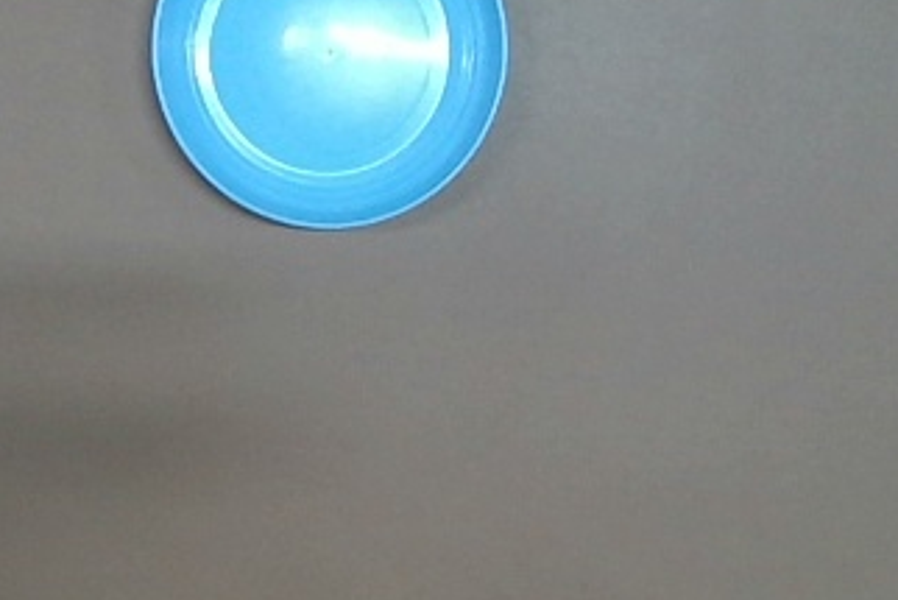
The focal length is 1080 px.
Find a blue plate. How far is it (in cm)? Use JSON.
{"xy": [327, 26], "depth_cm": 61.6}
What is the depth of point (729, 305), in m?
0.646
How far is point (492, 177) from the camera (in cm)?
63.3
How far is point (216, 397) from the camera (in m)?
0.648
